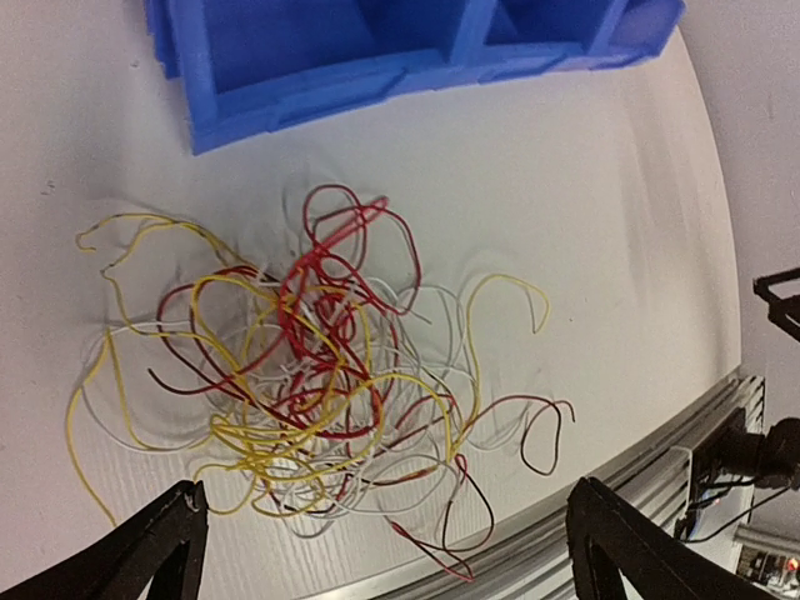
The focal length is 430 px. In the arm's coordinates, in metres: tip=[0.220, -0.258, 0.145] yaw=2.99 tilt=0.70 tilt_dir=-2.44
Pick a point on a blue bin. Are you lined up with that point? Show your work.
Blue bin: pixel (265, 65)
Spot straight below the gripper: (264, 409)
Error right in the picture: about -0.008 m
Error up in the picture: about 0.196 m
Picture right, in the arm's axes = (cos(yaw), sin(yaw)) = (cos(2.99), sin(2.99)) = (-0.989, 0.151)
Picture up, in the arm's axes = (-sin(yaw), cos(yaw)) = (-0.151, -0.989)
Move = error right * picture right + error up * picture up = -0.008 * (-0.989, 0.151) + 0.196 * (-0.151, -0.989) = (-0.022, -0.195) m
Target = tip + move = (0.220, -0.258) + (-0.022, -0.195) = (0.198, -0.453) m
Length of the move = sqrt((-0.022)^2 + (-0.195)^2) = 0.196 m
Lined up (within 0.02 m)? 0.196 >= 0.02, so no
